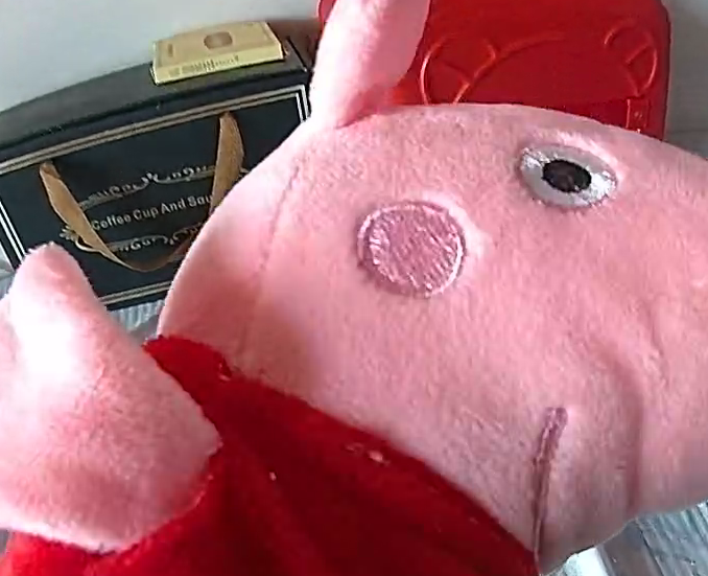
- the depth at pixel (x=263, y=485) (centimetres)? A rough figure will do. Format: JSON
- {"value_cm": 7}
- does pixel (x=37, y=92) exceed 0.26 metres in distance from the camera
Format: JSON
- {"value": true}
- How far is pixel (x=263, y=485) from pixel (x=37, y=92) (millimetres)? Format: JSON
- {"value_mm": 573}
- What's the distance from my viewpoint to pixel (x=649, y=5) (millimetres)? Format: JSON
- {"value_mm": 459}
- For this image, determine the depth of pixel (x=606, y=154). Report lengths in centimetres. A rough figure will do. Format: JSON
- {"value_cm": 9}
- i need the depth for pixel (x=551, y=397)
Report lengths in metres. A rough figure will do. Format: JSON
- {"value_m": 0.08}
